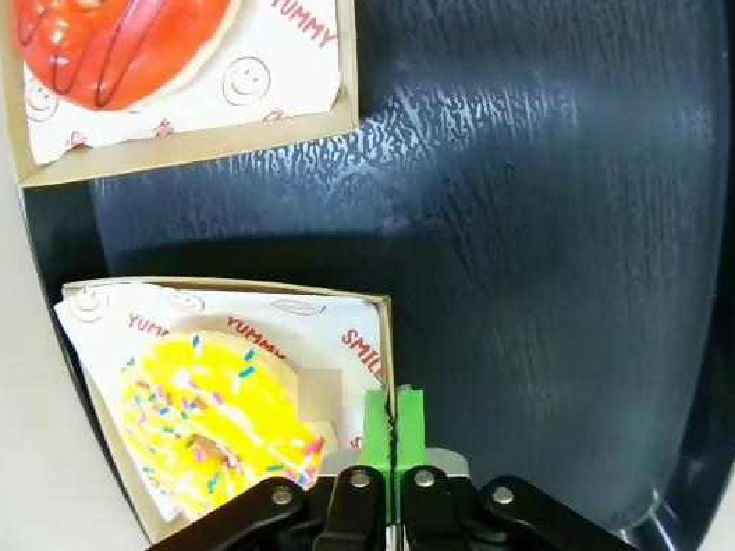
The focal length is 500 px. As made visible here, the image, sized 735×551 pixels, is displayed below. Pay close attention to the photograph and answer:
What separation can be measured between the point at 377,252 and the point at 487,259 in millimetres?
39

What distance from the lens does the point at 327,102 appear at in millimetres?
150

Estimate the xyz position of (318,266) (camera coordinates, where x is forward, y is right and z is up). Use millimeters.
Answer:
(185, -18, 3)

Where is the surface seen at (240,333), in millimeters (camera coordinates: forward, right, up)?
(162, -42, -19)

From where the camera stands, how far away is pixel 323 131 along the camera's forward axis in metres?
0.14

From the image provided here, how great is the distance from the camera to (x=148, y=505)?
204 mm

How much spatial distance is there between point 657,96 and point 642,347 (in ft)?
0.32

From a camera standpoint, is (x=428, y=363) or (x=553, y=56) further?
(x=428, y=363)

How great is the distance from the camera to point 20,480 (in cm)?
27.9

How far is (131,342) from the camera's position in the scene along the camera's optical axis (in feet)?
0.56

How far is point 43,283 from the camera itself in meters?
0.18

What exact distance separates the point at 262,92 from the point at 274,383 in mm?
93

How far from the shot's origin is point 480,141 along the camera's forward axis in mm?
162

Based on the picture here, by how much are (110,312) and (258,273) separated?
0.06 metres

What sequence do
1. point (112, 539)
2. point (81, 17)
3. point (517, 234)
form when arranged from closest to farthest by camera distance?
1. point (81, 17)
2. point (517, 234)
3. point (112, 539)

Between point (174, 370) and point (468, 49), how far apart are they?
146 mm

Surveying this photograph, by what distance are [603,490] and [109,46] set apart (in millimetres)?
271

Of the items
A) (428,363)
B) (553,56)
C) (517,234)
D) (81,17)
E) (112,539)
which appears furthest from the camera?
(112,539)

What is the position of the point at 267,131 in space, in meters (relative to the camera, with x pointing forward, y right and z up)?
(0.146, -0.030, 0.043)

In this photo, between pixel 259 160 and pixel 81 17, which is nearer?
pixel 81 17

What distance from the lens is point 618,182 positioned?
161mm

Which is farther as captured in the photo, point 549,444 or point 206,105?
point 549,444

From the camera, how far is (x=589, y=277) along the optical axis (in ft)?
0.57
